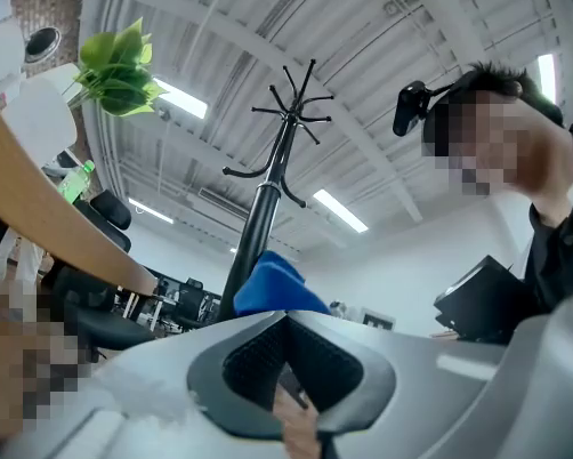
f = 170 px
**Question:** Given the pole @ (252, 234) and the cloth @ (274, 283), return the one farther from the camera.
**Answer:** pole

